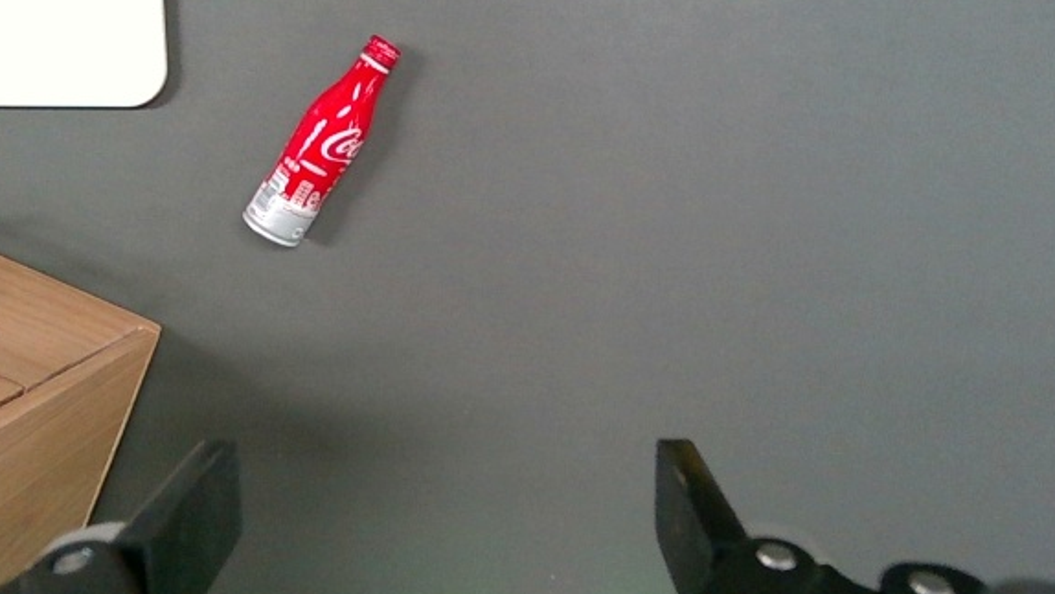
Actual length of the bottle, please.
It's 0.184m long.
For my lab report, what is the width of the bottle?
That'd be about 0.051m.
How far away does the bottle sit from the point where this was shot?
Around 0.561m.
